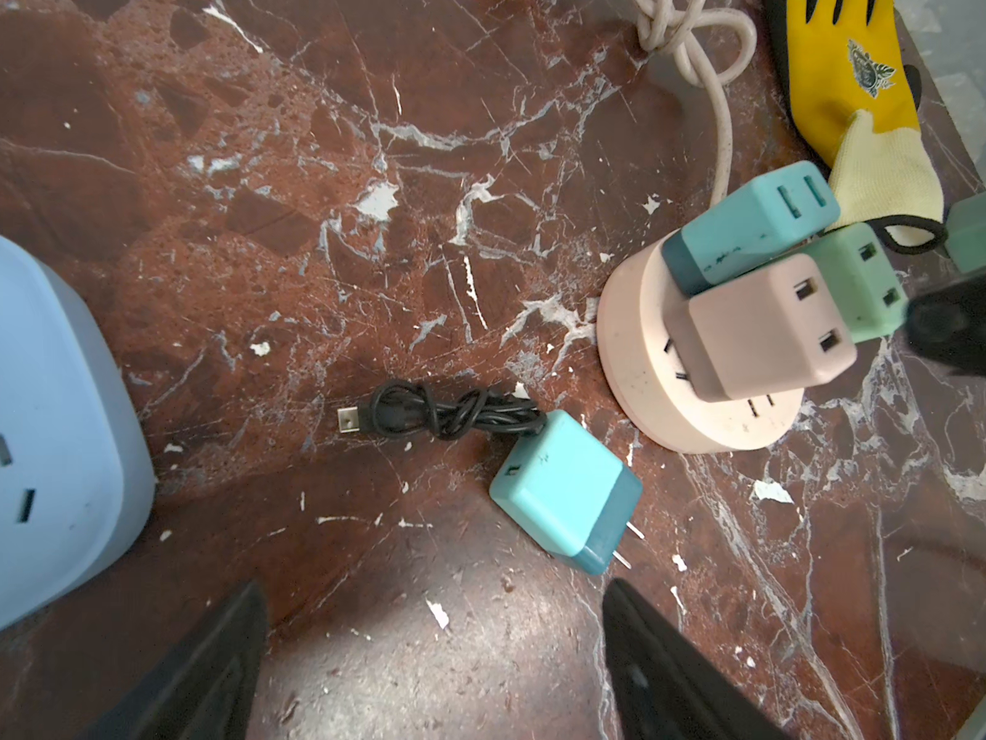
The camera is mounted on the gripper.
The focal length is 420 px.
TCP aim correction toward the teal cube adapter at (779, 209) (millimeters) = 124 to the right and 69 up
pre-approach gripper alignment for the yellow work glove at (837, 52) (millimeters) = 280 to the right and 141 up
fingertip distance (the teal cube plug at (566, 489)) (millimeters) = 76
fingertip plane to the yellow work glove at (837, 52) (millimeters) = 285
remaining stroke from the gripper tips to the teal cube adapter at (779, 209) (millimeters) = 94
